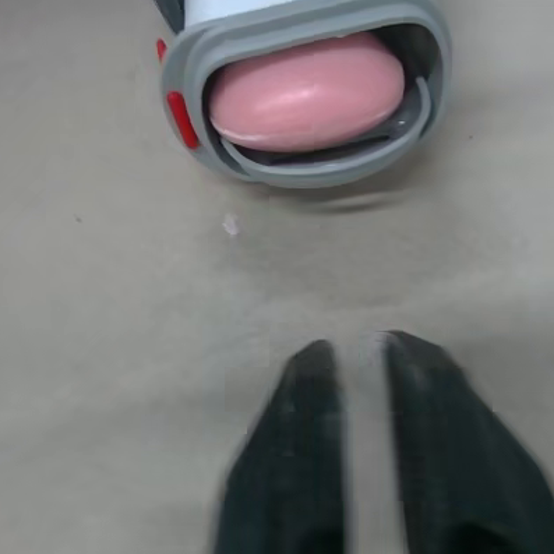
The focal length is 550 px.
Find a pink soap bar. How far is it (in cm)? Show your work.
Position in the image: (309, 96)
Edges: (213, 121), (403, 73)
Size in the image = √((403 - 213)² + (121 - 73)²) = 196 px
Real size ≈ 4.6 cm
Distance = focal length × real size / size in the image = 550 × 4.6 / 196 = 12.9 cm
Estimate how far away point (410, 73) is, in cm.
13.9
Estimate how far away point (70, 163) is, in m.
0.174
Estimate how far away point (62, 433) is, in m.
0.135
